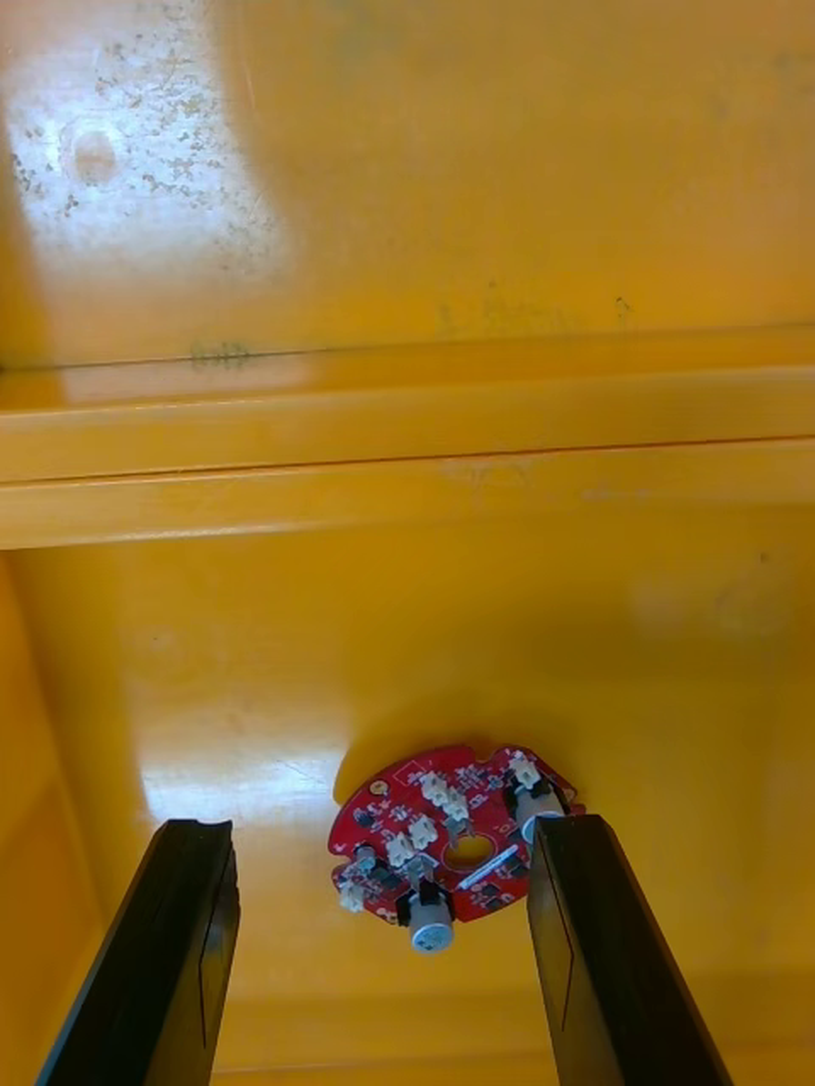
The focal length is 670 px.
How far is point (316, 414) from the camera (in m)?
0.141
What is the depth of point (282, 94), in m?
0.177
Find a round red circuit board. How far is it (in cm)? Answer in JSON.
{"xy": [444, 840], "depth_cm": 24.1}
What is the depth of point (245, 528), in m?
0.149
